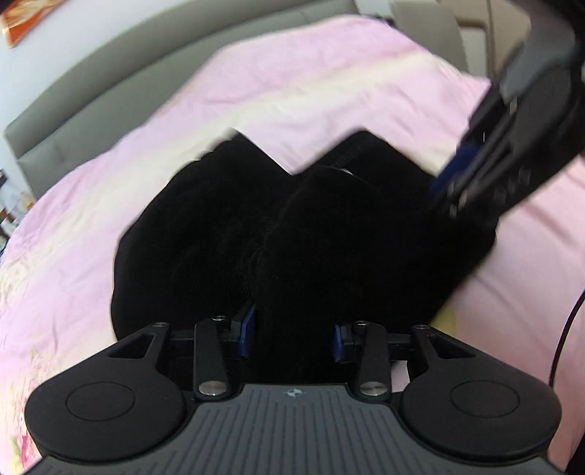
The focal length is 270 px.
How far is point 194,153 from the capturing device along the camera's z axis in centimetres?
50.4

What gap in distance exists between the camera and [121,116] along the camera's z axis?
2.891ft

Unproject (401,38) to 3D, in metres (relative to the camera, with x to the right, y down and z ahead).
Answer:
(0.349, -0.675, 0.670)

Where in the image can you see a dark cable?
(565, 329)

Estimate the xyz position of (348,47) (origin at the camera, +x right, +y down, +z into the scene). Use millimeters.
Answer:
(165, -611, 687)

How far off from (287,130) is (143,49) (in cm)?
94.4

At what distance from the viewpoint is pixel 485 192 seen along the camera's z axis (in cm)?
11.3

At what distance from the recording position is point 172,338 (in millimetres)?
86

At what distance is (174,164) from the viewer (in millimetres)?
500

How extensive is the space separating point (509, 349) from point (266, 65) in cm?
88.1

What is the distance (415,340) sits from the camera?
8.3cm

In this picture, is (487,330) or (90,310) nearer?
(487,330)

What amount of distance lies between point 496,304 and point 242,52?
0.993 m

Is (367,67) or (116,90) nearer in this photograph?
(367,67)

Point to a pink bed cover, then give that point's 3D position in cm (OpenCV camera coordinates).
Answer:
[293, 84], at (-0.9, -41.5, 63.5)

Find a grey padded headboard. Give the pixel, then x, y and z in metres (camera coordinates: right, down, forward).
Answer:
(91,84), at (-0.897, -0.689, 0.787)

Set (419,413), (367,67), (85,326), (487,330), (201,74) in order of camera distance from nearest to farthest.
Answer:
(419,413) → (487,330) → (85,326) → (367,67) → (201,74)

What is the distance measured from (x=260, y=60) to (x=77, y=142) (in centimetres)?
88.1

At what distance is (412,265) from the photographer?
18.3 centimetres

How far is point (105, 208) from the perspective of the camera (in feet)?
1.576
